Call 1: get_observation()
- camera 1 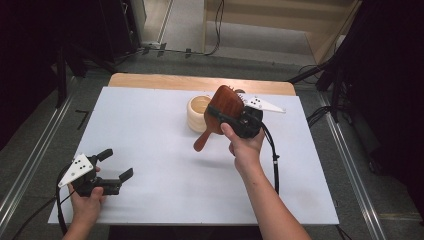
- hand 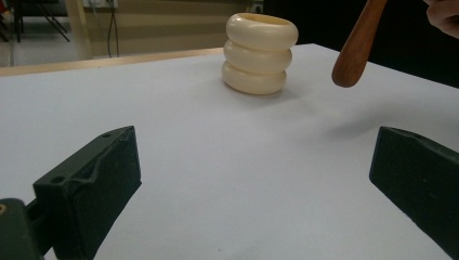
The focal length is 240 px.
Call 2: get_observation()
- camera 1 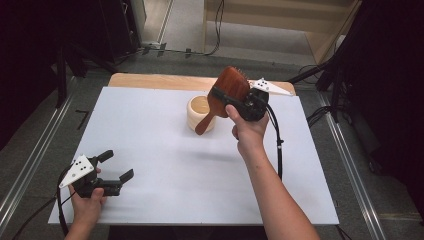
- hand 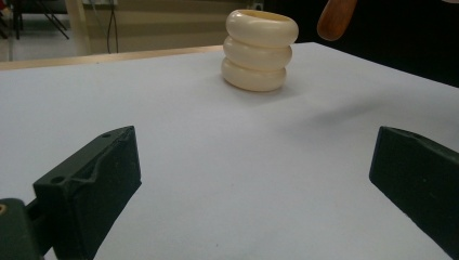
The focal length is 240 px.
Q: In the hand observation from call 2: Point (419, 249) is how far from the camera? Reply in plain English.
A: 167 millimetres or so.
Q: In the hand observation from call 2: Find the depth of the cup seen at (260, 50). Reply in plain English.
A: About 317 millimetres.
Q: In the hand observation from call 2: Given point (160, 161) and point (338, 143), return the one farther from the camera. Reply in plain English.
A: Point (338, 143) lies farther out.
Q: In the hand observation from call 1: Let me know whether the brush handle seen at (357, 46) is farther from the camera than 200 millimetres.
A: yes
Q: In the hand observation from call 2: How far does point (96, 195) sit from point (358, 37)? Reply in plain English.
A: Estimated: 918 millimetres.
